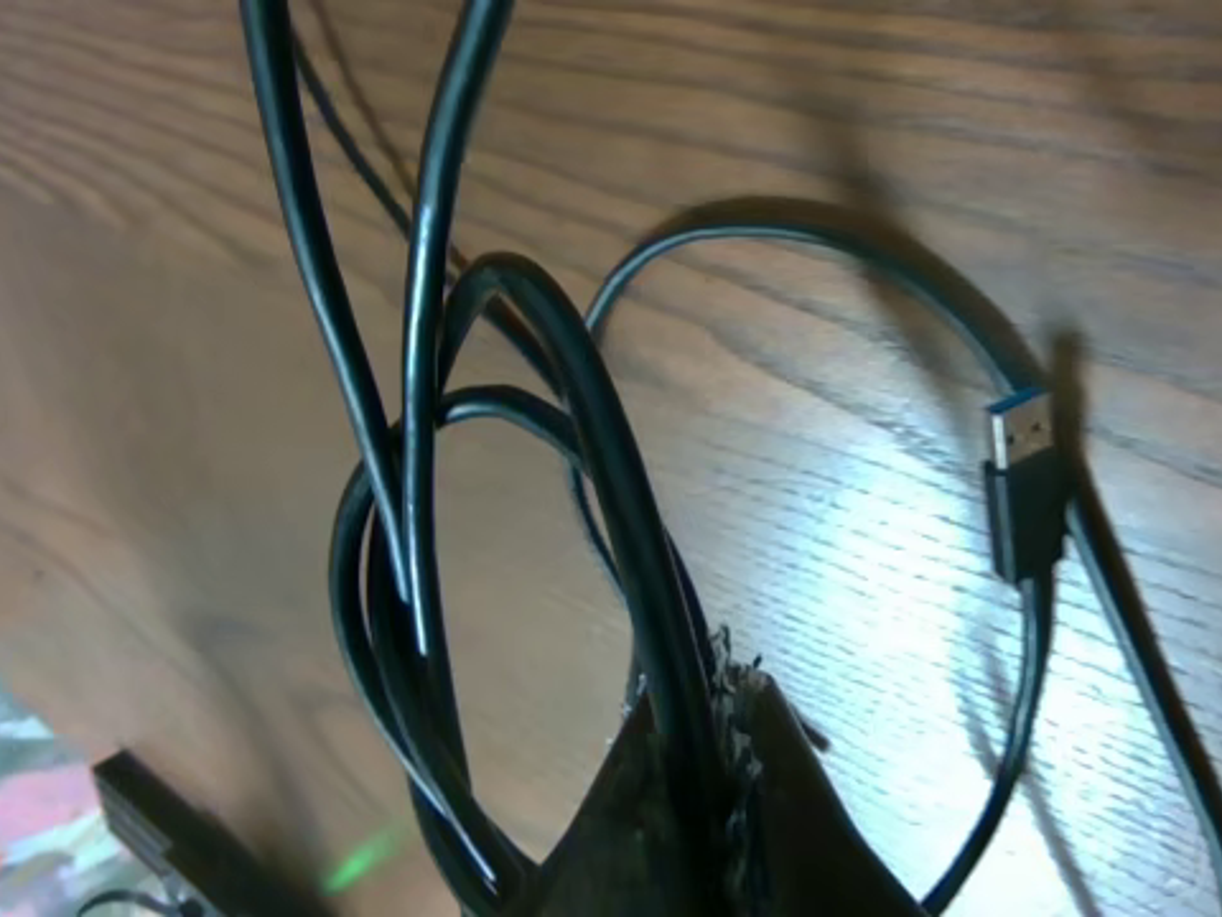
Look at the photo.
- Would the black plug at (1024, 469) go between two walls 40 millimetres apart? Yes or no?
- Yes.
